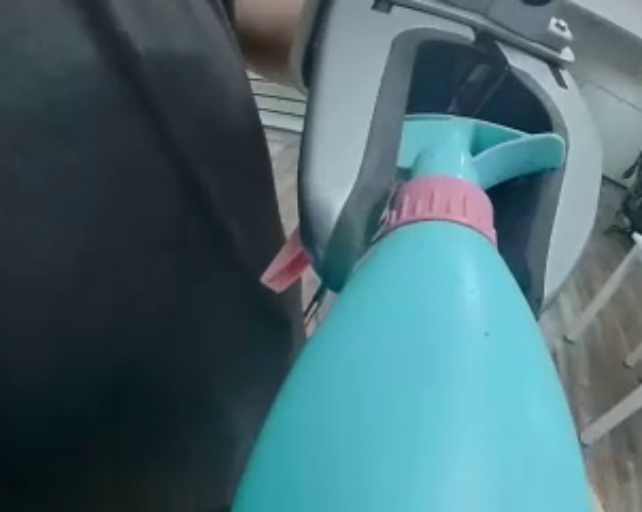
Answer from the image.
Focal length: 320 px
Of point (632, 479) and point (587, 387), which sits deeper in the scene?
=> Probably point (587, 387).
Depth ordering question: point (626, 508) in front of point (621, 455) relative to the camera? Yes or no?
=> yes
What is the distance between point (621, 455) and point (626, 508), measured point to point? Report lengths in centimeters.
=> 30.0 centimetres
